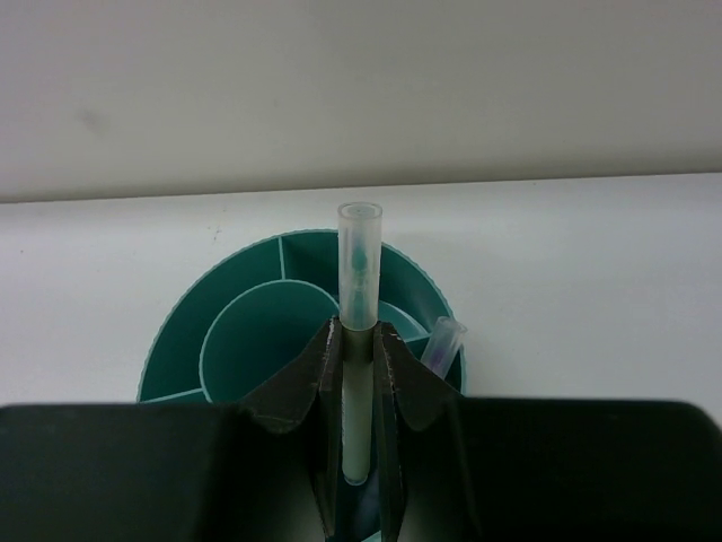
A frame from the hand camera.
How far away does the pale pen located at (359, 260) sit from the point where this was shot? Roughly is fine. 14 cm
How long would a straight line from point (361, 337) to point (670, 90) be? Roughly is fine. 27 cm
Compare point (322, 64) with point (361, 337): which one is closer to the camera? Point (361, 337)
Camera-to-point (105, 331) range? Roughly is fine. 34 cm
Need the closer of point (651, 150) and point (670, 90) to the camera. Point (670, 90)
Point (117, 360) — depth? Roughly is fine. 33 cm
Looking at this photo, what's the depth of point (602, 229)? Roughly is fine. 31 cm
